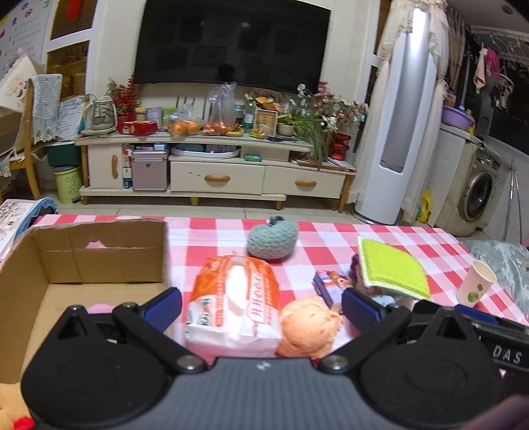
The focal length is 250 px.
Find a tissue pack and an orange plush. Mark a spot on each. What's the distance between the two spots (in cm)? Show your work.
Tissue pack: pixel (233, 306), depth ~ 22.4 cm
Orange plush: pixel (309, 325), depth ~ 22.9 cm
Gap across the image ~ 7.7 cm
Depth gap = 22.9 - 22.4 = 0.5 cm
Distance = sqrt(gap across the image**2 + depth gap**2) = sqrt(7.7**2 + 0.5**2) = 7.7 cm
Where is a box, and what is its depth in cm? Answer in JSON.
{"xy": [66, 261], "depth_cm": 25.1}
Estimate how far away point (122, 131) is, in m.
1.096
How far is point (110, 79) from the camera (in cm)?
108.6
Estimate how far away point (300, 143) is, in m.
1.338
